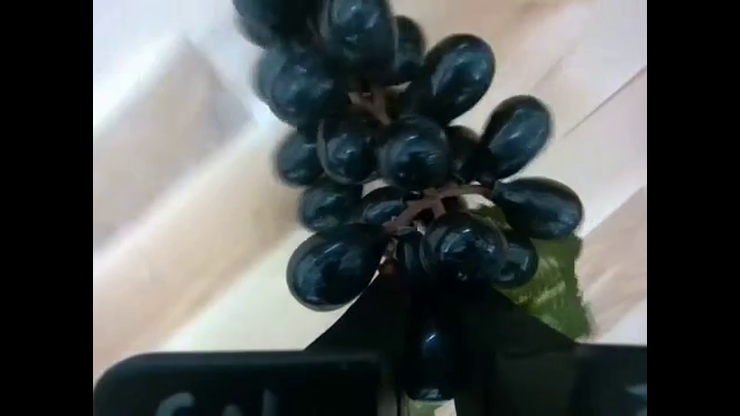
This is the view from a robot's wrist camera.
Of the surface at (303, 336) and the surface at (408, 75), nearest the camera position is the surface at (408, 75).
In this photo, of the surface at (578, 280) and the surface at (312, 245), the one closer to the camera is the surface at (312, 245).
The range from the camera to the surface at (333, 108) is 0.103 meters.
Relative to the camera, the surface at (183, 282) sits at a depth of 0.157 meters.
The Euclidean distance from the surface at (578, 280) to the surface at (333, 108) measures 0.140 meters.
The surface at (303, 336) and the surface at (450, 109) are 0.117 meters apart.
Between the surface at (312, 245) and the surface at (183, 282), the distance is 0.095 meters.
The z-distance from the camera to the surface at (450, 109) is 0.093 meters.
